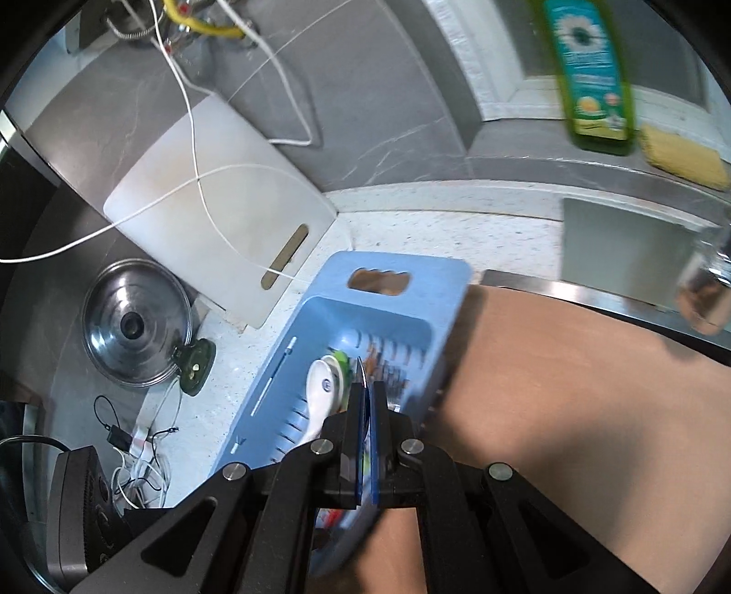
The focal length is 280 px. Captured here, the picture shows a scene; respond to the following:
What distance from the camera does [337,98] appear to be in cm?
29.2

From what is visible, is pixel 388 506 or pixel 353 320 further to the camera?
pixel 353 320

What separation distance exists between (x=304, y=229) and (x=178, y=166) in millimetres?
262

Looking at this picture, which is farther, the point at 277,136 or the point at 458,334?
the point at 277,136

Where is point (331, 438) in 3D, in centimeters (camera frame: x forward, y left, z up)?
(8.6, 1.2, -4.0)

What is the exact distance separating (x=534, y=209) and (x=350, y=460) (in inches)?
13.73

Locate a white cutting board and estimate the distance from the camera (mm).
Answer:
[219,205], 385 mm

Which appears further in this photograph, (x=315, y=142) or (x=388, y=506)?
(x=315, y=142)

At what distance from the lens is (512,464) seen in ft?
0.563

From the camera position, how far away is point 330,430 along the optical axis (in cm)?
9.1

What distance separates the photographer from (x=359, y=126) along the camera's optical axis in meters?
0.328

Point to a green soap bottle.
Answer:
(589, 77)

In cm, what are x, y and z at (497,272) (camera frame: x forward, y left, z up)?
(29.3, -14.8, 5.1)

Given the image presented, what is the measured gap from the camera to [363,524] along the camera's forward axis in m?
0.190

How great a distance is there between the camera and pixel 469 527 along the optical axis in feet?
0.148

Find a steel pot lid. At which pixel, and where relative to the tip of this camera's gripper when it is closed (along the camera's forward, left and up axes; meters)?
(135, 324), offset (0.339, 0.512, 0.021)

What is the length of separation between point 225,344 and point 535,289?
53.3 centimetres

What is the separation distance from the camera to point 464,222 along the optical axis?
35.8 cm

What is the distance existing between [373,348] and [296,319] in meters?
0.093

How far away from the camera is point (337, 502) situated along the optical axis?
6.5 cm
